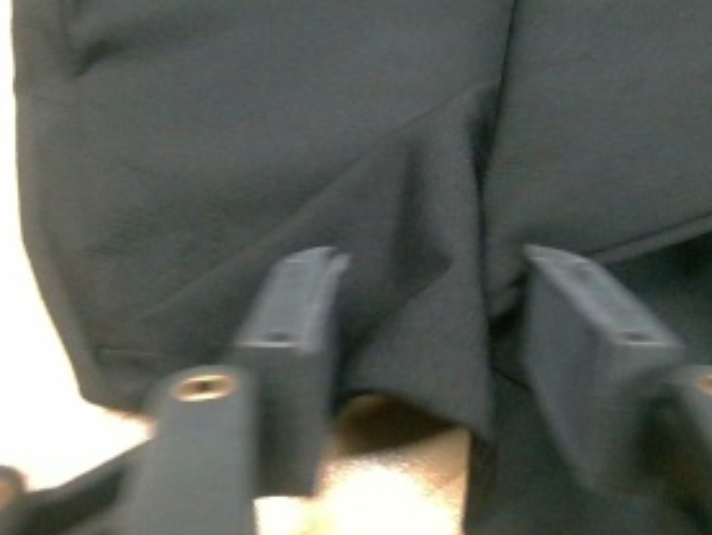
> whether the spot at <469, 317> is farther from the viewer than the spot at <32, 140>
no
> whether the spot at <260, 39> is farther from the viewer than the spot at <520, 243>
yes
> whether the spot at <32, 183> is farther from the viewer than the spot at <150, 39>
no
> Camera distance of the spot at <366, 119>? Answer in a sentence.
The camera is separated from the spot at <366, 119> by 13.4 cm.
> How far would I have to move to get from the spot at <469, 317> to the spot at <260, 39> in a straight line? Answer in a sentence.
The actual distance between the spot at <469, 317> and the spot at <260, 39> is close to 10.5 cm.
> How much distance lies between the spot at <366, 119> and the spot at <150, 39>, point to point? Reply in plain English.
Straight-line distance, the spot at <366, 119> to the spot at <150, 39>: 6.8 cm.
